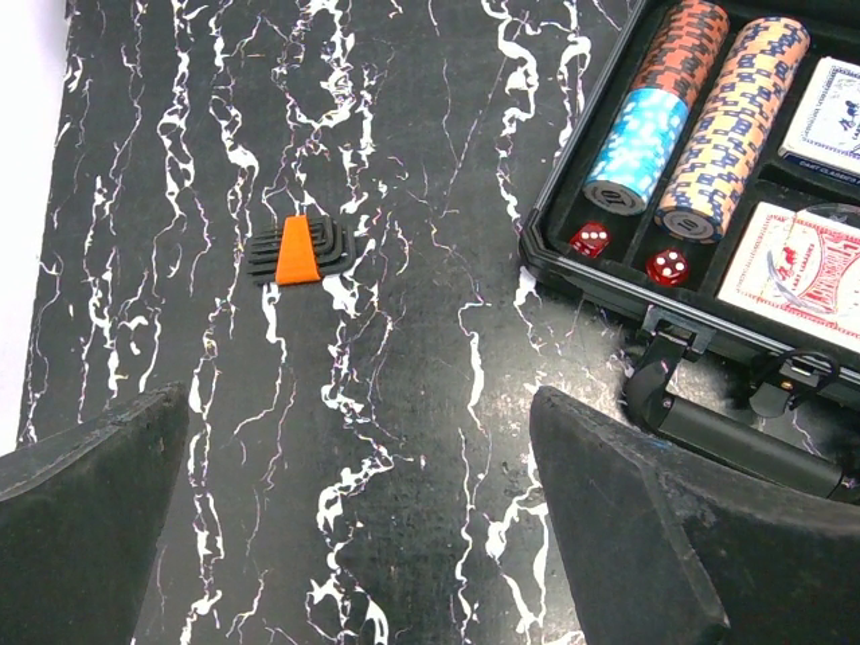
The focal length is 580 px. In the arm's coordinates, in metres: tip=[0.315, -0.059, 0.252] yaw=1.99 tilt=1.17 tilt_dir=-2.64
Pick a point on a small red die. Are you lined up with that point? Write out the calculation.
Small red die: at (591, 238)
Going straight down, the gripper lands at: (437, 457)
Offset right in the image ≈ 0.103 m
Offset up in the image ≈ 0.127 m
Image right, in the arm's axes = (cos(yaw), sin(yaw)) = (cos(1.99), sin(1.99)) = (-0.407, 0.913)
Image up, in the arm's axes = (-sin(yaw), cos(yaw)) = (-0.913, -0.407)
Move = offset right * image right + offset up * image up = 0.103 * (-0.407, 0.913) + 0.127 * (-0.913, -0.407) = (-0.158, 0.042) m
Target = tip + move = (0.315, -0.059) + (-0.158, 0.042) = (0.157, -0.017) m
Length of the move = sqrt((-0.158)^2 + 0.042^2) = 0.163 m
Lined up (within 0.02 m)? 0.163 >= 0.02, so no
